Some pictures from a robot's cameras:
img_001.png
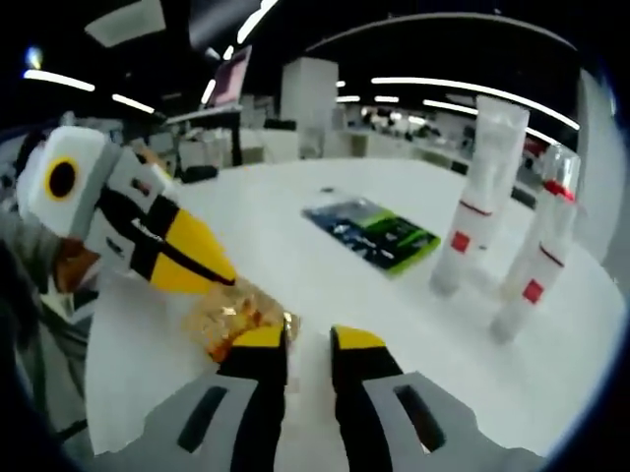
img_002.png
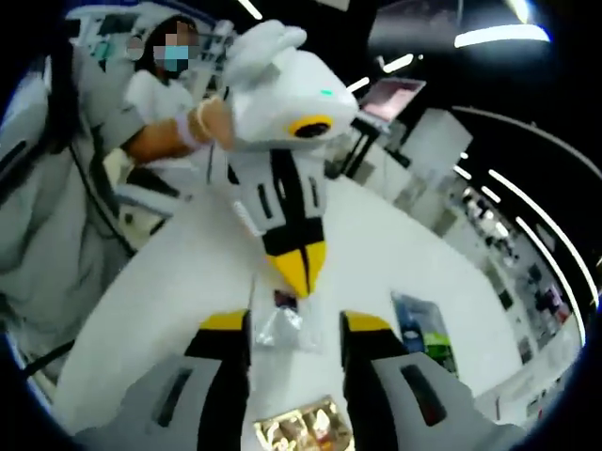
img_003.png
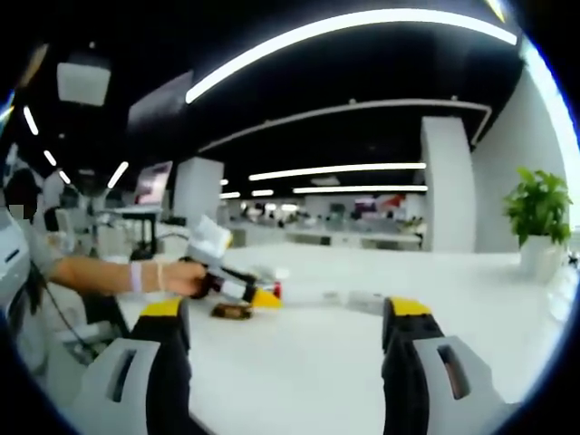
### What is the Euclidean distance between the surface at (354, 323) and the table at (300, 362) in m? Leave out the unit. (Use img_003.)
0.122

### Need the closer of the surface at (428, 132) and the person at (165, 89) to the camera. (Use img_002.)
person at (165, 89)

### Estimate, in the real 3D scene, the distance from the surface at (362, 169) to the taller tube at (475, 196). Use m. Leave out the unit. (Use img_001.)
0.483

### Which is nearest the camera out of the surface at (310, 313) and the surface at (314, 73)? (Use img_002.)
surface at (314, 73)

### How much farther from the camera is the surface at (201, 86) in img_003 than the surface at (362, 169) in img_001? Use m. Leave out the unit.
1.270

